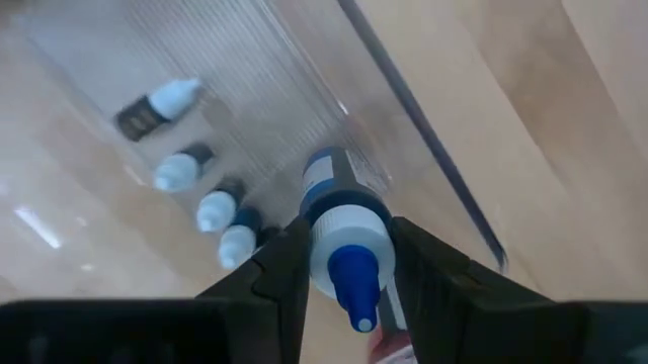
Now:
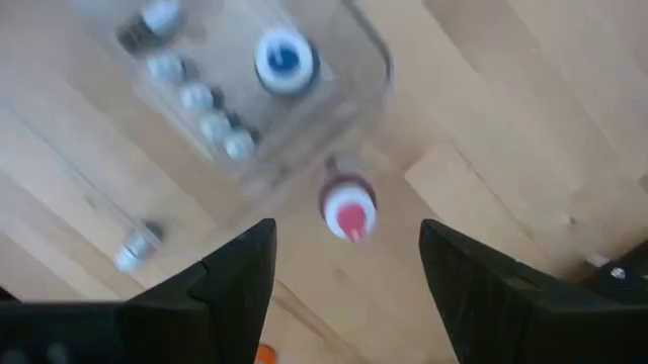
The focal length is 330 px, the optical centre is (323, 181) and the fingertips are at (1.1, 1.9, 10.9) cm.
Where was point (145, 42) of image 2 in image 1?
[153, 131]
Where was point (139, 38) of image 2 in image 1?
[147, 128]
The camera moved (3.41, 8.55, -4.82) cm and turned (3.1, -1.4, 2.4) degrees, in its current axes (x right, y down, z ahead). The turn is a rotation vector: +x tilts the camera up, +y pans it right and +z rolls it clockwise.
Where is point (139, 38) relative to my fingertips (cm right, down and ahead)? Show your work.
Same point in image 1: (147, 128)
Lens distortion: small
With the camera's turn undone = (147, 128) rotated by (-3.1, 1.4, -2.4) degrees = (157, 154)
Parallax in y = 154 − 38 = 116 px
Pixels from centre = 154 − 181 = -27 px
Depth = (focal length × move down − pixels from centre × move ahead) / parallax = (330 × 8.55 − (-27) × (-4.82)) / 116 = (2821.5 − 130.14) / 116 = 2691.36 / 116 = 23.2 cm
Right of the camera ≈ -13.1 cm
Down from the camera ≈ -10.2 cm
From the fingertips = (right, down, depth) − fingertips = (-13.1, -10.2, 23.2) − (1.1, 1.9, 10.9) = (-14.2, -12.1, 12.3) cm
Would closing now pinch that exact spot? no
